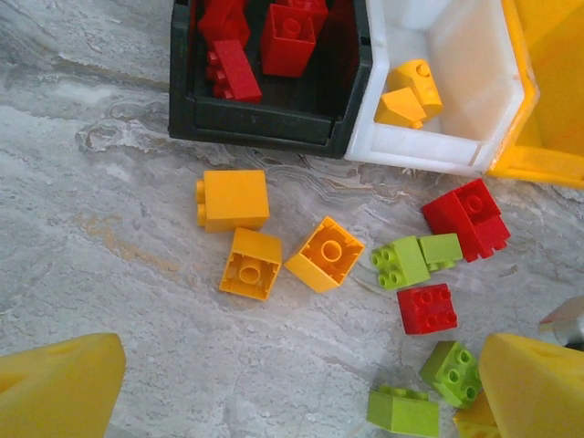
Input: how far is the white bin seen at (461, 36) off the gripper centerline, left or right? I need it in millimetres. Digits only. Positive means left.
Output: -141
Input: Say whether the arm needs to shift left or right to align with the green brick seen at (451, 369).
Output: right
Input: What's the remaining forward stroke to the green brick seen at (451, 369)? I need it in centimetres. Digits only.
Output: 10.4
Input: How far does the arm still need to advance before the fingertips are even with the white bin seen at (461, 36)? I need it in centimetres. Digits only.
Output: 28.4
